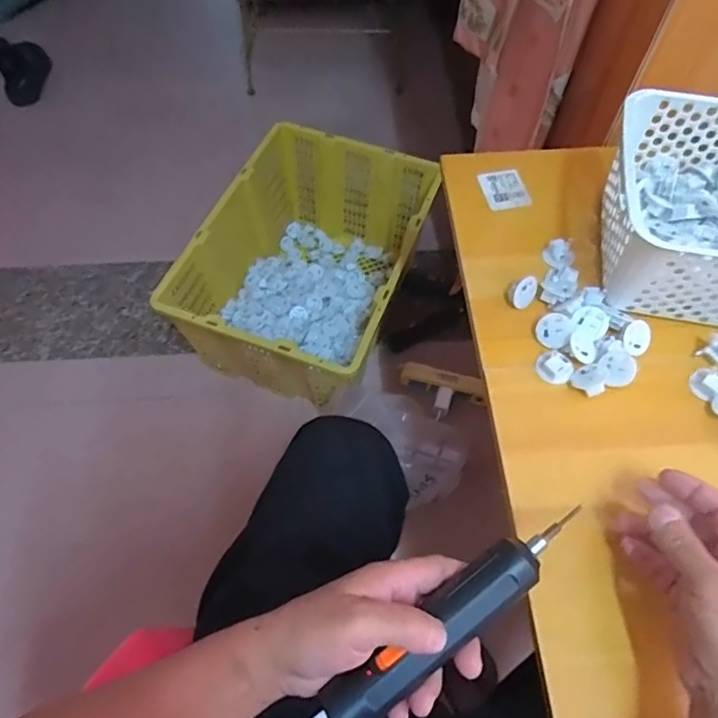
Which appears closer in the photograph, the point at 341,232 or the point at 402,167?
the point at 402,167

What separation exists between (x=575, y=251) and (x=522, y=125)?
319 mm

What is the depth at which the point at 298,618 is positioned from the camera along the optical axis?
333mm

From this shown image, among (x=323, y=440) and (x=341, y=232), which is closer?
(x=323, y=440)

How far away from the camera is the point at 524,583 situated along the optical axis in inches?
13.80

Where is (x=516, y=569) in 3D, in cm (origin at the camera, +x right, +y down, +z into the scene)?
(10.4, 13.8, 35.3)

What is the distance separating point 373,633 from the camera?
31.5cm

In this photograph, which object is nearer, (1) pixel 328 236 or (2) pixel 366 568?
(2) pixel 366 568

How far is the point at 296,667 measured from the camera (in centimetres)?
32.8

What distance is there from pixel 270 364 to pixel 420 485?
1.077 feet

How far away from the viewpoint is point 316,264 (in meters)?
1.179

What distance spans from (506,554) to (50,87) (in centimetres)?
176.4

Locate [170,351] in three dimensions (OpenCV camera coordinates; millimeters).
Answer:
(-380, -16, 1082)

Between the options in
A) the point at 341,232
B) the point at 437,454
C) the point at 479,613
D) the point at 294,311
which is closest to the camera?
the point at 479,613

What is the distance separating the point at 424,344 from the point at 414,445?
0.285 metres

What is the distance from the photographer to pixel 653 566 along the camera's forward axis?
0.395 m

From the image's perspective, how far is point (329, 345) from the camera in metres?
0.992

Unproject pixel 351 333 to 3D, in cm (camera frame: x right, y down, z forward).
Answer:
(-1.5, -4.8, 102.3)

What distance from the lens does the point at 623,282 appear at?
1.624 ft

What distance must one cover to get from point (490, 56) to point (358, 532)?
2.249 ft

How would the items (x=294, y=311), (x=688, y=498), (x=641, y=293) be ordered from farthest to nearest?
1. (x=294, y=311)
2. (x=641, y=293)
3. (x=688, y=498)

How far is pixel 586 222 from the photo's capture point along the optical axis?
23.58 inches

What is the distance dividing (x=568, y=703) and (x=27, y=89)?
1814 millimetres
